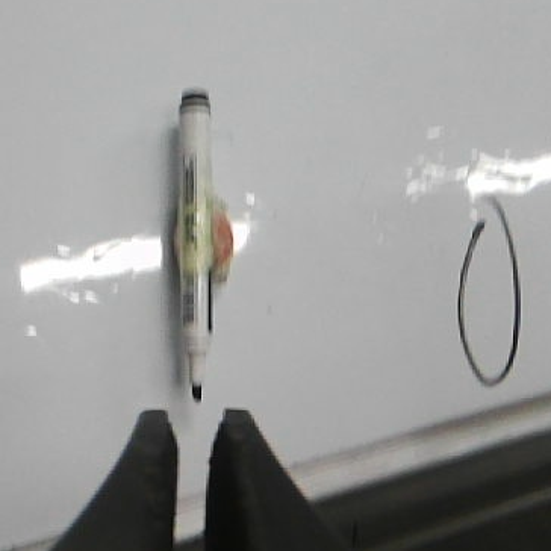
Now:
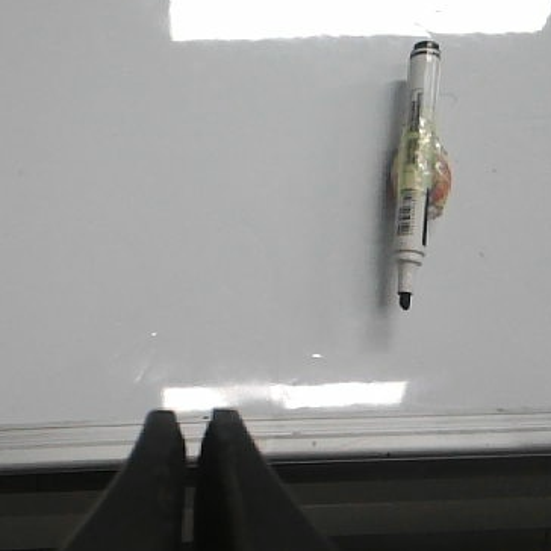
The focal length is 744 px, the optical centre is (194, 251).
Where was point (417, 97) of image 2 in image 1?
[190, 164]
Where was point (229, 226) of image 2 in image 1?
[4, 329]
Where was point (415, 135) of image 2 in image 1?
[192, 208]
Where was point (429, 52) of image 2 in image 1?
[197, 107]
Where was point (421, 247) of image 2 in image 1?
[207, 335]
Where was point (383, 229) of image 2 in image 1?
[172, 304]
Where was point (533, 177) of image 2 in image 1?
[315, 219]
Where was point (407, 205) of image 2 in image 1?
[191, 290]
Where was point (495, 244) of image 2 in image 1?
[282, 297]
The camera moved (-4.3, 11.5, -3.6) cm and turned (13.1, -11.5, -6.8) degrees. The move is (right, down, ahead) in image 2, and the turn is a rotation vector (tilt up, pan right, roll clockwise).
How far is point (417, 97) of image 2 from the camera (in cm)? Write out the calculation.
Same point in image 1: (190, 164)
Lens distortion: small
Without the rotation = (190, 164) rotated by (-13.1, 11.5, 6.8) degrees = (342, 344)
Parallax in y = 344 - 97 = 247 px
Pixels from centre = 344 - 251 = 93 px
Depth = (focal length * move down - pixels from centre * move ahead) / parallax = (744 * 11.5 - 93 * (-3.6)) / 247 = (8556 - (-334.8)) / 247 = 8890.8 / 247 = 36.0 cm
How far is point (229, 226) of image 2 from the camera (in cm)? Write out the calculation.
Same point in image 1: (4, 329)
Lens distortion: small
Without the rotation = (4, 329) rotated by (-13.1, 11.5, 6.8) degrees = (134, 488)
Parallax in y = 488 - 226 = 262 px
Pixels from centre = 488 - 251 = 237 px
Depth = (focal length * move down - pixels from centre * move ahead) / parallax = (744 * 11.5 - 237 * (-3.6)) / 262 = (8556 - (-853.2)) / 262 = 9409.2 / 262 = 35.9 cm
